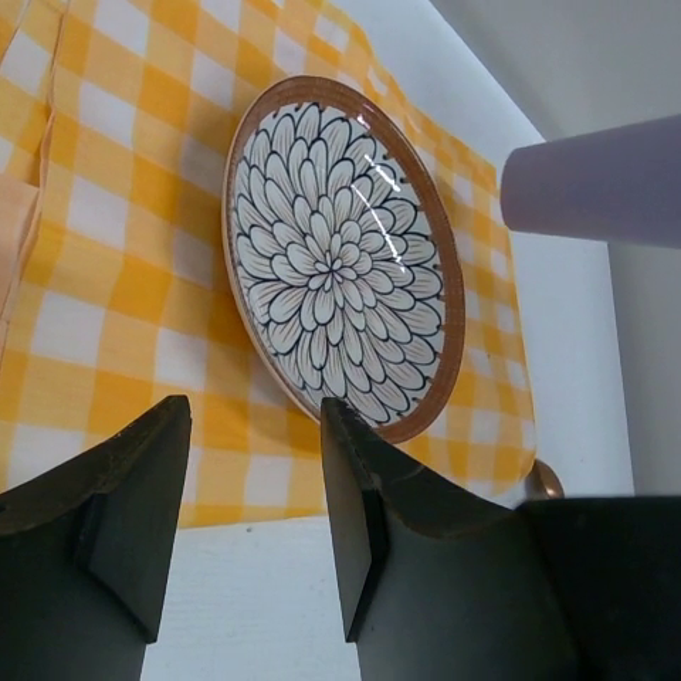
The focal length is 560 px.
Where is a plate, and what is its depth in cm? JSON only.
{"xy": [339, 254], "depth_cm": 33.4}
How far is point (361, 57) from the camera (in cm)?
37.7
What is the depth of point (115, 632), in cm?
8.3
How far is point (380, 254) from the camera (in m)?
0.364
